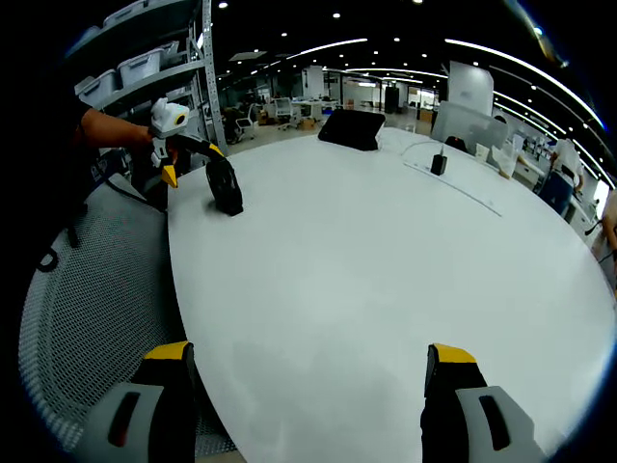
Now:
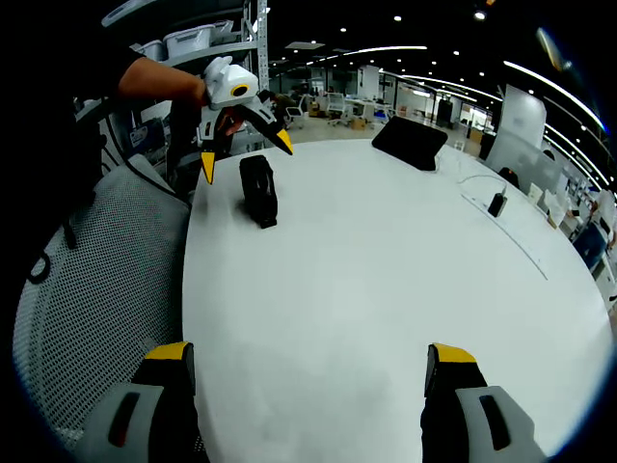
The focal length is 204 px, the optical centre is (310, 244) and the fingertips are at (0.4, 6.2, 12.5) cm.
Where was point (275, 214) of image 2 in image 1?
[241, 202]
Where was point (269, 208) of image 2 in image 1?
[235, 199]
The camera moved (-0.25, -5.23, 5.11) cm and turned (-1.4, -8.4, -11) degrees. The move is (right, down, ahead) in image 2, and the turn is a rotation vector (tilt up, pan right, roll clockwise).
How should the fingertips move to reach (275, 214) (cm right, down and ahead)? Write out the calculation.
In image 1: (241, 202)
Lens distortion: too large to triangulate
Estimated depth ~ 29.2 cm
Right of the camera ~ -5.1 cm
Down from the camera ~ -4.5 cm
Offset = (right, down, depth) - fingertips = (-5.1, -4.5, 29.2) - (0.4, 6.2, 12.5) = (-5.5, -10.7, 16.7) cm
Would the fingertips close on that exact spot? no
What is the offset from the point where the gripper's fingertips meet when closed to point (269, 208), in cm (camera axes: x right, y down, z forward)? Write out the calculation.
In image 1: (235, 199)
Lens distortion: too large to triangulate
Estimated depth ~ 28.6 cm
Right of the camera ~ -6.0 cm
Down from the camera ~ -5.2 cm
Offset = (right, down, depth) - fingertips = (-6.0, -5.2, 28.6) - (0.4, 6.2, 12.5) = (-6.4, -11.4, 16.1) cm
Would the fingertips close on that exact spot? no
